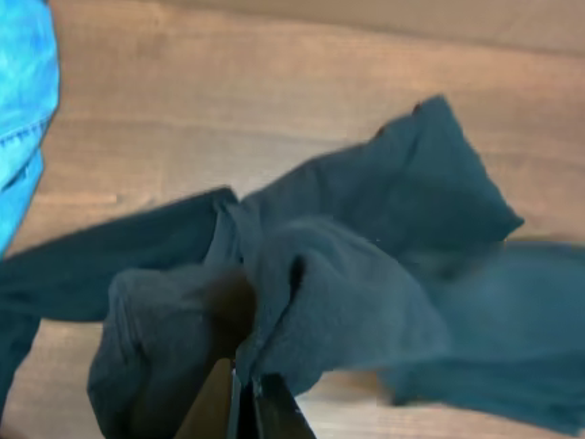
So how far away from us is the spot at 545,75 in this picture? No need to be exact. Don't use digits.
Sixty-three centimetres
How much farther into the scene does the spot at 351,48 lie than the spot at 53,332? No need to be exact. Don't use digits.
Sixteen centimetres
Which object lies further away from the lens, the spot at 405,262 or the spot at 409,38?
The spot at 409,38
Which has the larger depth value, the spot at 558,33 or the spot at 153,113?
The spot at 558,33
